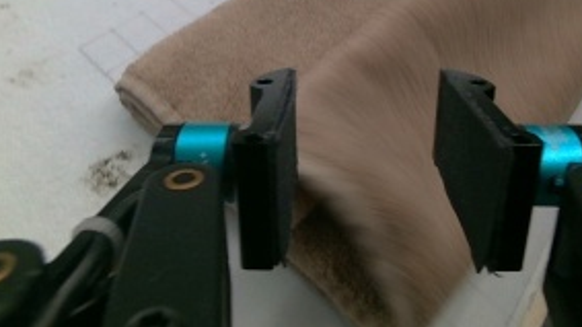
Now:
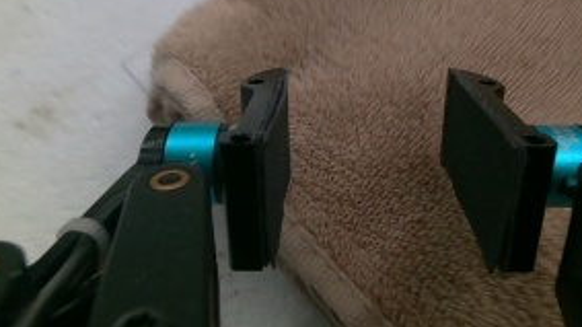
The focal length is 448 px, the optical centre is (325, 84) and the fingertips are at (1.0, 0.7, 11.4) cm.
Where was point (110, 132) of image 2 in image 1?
[69, 84]
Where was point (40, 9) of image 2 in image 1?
[25, 16]
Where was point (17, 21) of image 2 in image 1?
[9, 23]
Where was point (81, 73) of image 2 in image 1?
[51, 52]
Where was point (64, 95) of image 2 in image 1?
[40, 64]
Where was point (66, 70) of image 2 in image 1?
[42, 51]
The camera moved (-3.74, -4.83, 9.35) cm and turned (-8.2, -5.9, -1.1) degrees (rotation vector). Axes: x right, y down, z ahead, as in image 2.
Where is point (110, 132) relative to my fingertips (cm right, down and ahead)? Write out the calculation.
Match in image 1: (69, 84)
Lens distortion: small
Corrected for the turn = (69, 84) rotated by (8.2, 5.9, 1.1) degrees = (125, 17)
Disparity in y = 17 - 132 = -115 px
Pixels from centre = 17 - 84 = -67 px
Depth = (focal length * move down - pixels from centre * move ahead) / disparity = (448 * (-4.83) - (-67) * 9.35) / (-115) = (-2163.84 - (-626.45)) / (-115) = -1537.39 / (-115) = 13.4 cm
Right of the camera = (x - centre x) * depth / focal length = (110 - 325) * 13.4 / 448 = -6.4 cm
Down from the camera = (y - centre y) * depth / focal length = (132 - 84) * 13.4 / 448 = 1.4 cm
Offset = (right, down, depth) - fingertips = (-6.4, 1.4, 13.4) - (1.0, 0.7, 11.4) = (-7.4, 0.7, 2.0) cm
Would the fingertips close on that exact spot? no
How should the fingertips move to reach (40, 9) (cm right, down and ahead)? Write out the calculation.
Match in image 1: (25, 16)
Lens distortion: small
Corrected for the turn = (25, 16) rotated by (8.2, 5.9, 1.1) degrees = (81, -50)
Disparity in y = -50 - 9 = -59 px
Pixels from centre = -50 - 84 = -134 px
Depth = (focal length * move down - pixels from centre * move ahead) / disparity = (448 * (-4.83) - (-134) * 9.35) / (-59) = (-2163.84 - (-1252.9)) / (-59) = -910.94 / (-59) = 15.4 cm
Right of the camera = (x - centre x) * depth / focal length = (40 - 325) * 15.4 / 448 = -9.8 cm
Down from the camera = (y - centre y) * depth / focal length = (9 - 84) * 15.4 / 448 = -2.6 cm
Offset = (right, down, depth) - fingertips = (-9.8, -2.6, 15.4) - (1.0, 0.7, 11.4) = (-10.8, -3.3, 4.0) cm
Would the fingertips close on that exact spot? no
